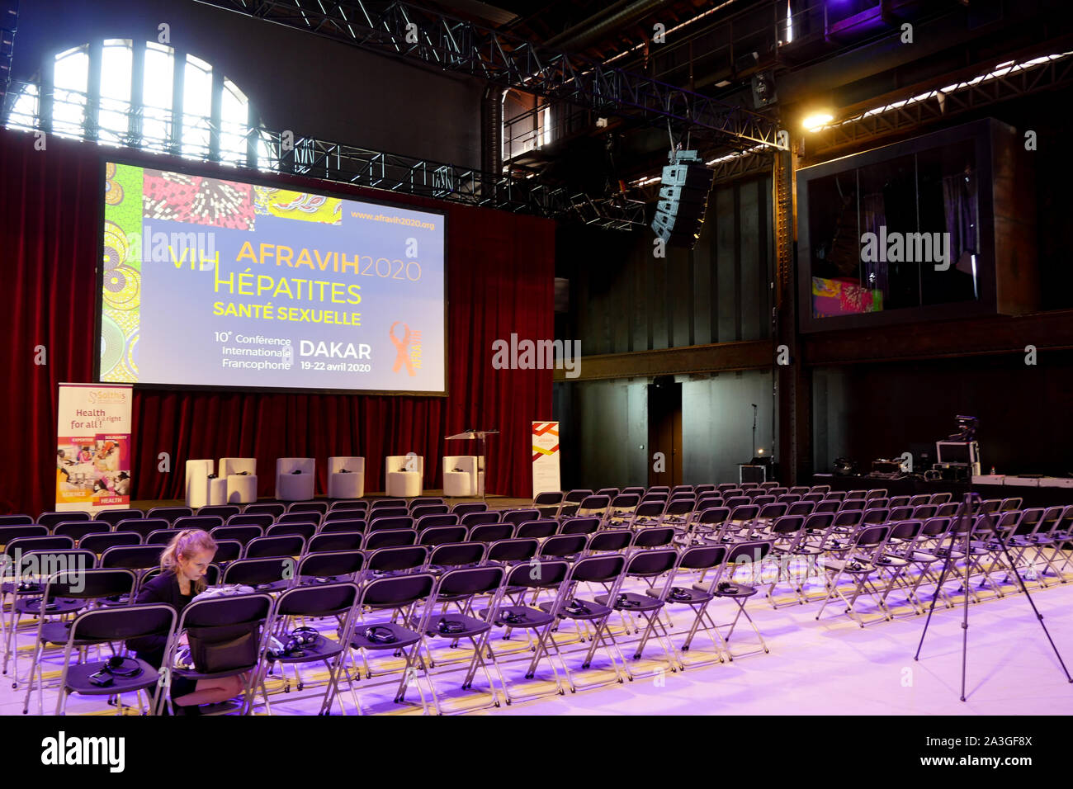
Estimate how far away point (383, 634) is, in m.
3.887
